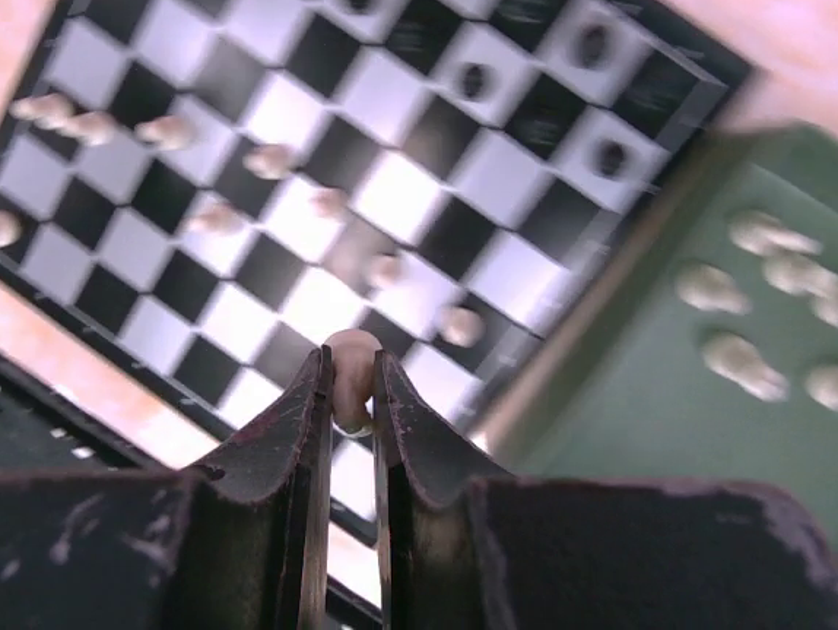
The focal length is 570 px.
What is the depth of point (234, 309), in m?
0.282
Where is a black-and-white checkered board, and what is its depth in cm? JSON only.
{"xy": [227, 29], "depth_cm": 25.5}
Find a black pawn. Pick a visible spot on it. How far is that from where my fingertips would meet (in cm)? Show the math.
Where the fingertips would meet: at (356, 362), depth ≈ 14.9 cm
Black pawn: at (612, 154), depth ≈ 24.1 cm
Ahead = object depth − fingertip depth = 24.1 − 14.9 = 9.2 cm
Right of the fingertips ≈ 10.6 cm
Down from the fingertips ≈ -7.5 cm
Distance = √(ahead² + right² + down²) = √(9.2² + 10.6² + (-7.5)²) = 15.9 cm
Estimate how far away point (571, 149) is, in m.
0.243
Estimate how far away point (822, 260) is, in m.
0.248
